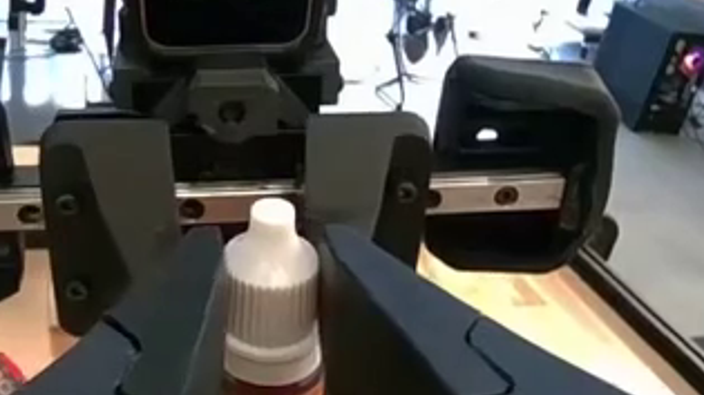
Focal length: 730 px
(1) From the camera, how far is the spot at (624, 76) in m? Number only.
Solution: 3.5
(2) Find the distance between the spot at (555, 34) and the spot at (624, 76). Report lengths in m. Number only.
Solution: 0.6
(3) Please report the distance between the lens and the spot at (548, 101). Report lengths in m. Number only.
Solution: 0.2
